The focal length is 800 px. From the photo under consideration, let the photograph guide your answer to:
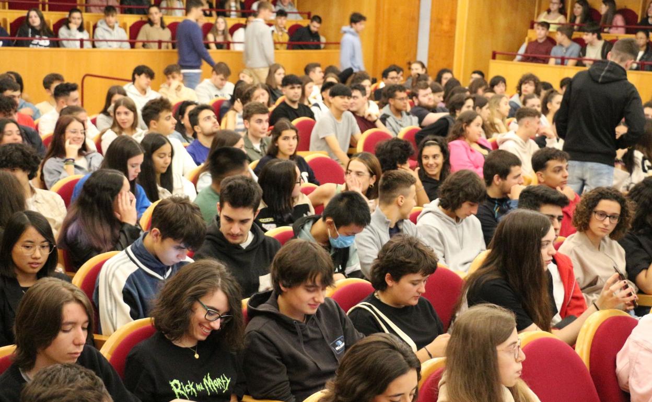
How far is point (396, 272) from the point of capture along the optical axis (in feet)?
9.51

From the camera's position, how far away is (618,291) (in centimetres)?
311

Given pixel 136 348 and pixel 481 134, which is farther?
pixel 481 134

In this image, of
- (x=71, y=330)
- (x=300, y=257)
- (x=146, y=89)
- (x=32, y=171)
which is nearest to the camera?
(x=71, y=330)

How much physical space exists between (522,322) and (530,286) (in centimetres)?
14

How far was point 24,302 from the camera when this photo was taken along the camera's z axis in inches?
88.7

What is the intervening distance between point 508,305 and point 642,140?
12.3 ft

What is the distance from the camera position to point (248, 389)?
263cm

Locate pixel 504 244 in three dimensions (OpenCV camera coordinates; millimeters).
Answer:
(675, 165, 3029)

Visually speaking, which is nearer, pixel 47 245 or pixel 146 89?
pixel 47 245

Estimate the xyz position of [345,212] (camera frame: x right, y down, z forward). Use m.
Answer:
(0.08, 0.05, 3.47)

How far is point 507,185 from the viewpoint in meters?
4.69

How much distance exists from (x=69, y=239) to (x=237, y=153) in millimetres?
1207

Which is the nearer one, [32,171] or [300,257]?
[300,257]

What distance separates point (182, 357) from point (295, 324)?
1.30 ft

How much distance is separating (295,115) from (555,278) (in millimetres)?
4629

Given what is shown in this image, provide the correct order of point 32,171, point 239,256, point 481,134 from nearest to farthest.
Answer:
point 239,256 → point 32,171 → point 481,134

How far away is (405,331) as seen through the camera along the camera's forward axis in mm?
2938

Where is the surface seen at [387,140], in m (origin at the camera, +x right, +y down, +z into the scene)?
(0.41, -0.40, 5.29)

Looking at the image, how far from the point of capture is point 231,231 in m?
3.33

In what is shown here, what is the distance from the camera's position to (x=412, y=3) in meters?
13.8

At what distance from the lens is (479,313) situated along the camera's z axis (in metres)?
2.32

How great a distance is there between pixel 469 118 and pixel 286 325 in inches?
148
